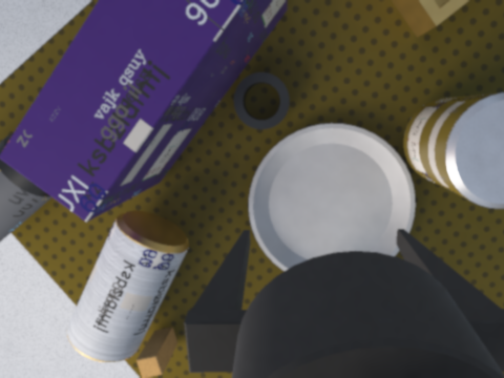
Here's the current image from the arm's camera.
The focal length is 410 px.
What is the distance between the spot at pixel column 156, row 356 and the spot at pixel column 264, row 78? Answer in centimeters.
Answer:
About 26.1 cm.
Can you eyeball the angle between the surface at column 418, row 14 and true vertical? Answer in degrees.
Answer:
About 0 degrees.
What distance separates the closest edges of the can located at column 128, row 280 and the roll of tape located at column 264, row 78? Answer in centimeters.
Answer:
About 11.5 cm.
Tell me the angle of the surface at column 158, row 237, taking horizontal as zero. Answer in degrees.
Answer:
About 89 degrees.
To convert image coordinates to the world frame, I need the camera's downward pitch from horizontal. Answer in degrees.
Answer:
About 78 degrees.
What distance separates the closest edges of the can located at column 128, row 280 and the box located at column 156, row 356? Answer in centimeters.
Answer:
About 0.4 cm.
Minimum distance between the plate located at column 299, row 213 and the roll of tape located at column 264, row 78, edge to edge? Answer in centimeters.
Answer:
About 1.4 cm.
